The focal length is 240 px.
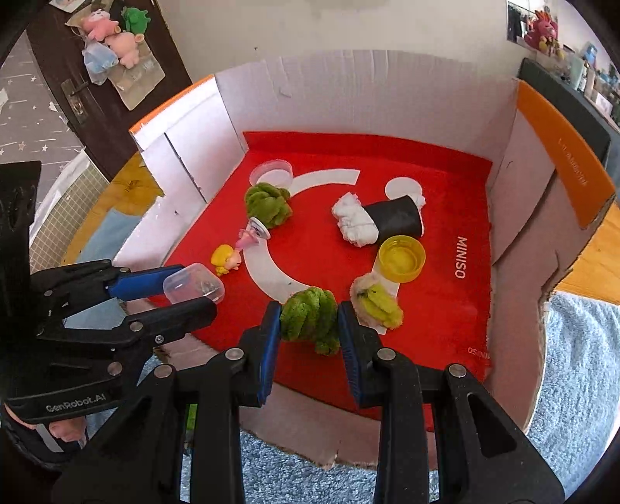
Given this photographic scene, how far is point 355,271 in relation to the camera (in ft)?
0.508

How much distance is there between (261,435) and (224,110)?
10.88 inches

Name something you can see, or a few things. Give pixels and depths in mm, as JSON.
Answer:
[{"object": "yellow cap", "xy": [402, 259], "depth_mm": 146}, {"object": "yellow-green plush", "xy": [378, 302], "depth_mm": 122}]

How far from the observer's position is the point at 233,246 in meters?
0.188

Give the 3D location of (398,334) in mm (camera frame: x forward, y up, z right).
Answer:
(124, -49, 52)

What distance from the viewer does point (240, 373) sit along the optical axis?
0.071m

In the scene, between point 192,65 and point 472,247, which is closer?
point 472,247

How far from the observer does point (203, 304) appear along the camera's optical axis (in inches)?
4.66

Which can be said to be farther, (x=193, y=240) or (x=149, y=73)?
(x=149, y=73)

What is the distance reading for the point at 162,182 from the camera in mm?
180

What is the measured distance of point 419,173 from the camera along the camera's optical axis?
19.0 centimetres

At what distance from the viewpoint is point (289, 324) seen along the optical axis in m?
0.110

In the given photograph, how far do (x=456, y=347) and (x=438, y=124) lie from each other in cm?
16.4

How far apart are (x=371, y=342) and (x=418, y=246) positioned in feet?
0.267

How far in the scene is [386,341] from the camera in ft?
0.404

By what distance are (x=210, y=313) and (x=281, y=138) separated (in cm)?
18.7

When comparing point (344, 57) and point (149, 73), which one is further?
point (149, 73)

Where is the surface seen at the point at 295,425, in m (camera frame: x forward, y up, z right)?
(0.081, -0.075, -0.005)
